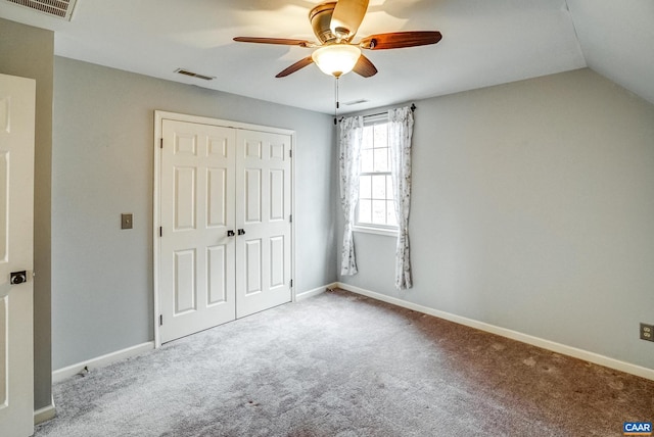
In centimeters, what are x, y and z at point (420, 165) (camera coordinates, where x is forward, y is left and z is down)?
(386, -108, -61)

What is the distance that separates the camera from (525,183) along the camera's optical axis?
3.12 m

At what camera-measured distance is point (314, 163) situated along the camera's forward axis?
4477mm

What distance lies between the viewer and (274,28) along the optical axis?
2.11 m

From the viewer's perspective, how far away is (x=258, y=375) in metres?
2.61

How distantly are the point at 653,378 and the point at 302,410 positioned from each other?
266 centimetres

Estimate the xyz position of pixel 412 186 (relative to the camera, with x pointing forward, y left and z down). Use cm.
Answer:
(395, -101, -38)

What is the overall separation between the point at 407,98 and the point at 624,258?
2488 millimetres

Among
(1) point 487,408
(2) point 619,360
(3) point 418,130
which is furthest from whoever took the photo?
(3) point 418,130

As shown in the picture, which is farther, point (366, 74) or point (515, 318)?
point (515, 318)

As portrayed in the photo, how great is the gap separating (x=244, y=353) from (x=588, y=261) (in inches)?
120

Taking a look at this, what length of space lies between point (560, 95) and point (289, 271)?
131 inches

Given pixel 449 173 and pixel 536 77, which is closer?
pixel 536 77

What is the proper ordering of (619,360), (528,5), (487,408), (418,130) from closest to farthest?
(528,5) < (487,408) < (619,360) < (418,130)

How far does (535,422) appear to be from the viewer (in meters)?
2.07

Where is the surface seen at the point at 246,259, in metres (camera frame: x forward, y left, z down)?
(3.78, 0.91, 0.47)

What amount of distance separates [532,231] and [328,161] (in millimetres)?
2616

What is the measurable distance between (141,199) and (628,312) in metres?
4.16

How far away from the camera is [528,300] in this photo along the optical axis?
314 centimetres

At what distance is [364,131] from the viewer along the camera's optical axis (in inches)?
175

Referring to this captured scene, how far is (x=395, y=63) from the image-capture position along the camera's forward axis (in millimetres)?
2701

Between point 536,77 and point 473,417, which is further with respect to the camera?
point 536,77

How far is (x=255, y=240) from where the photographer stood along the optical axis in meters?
3.87
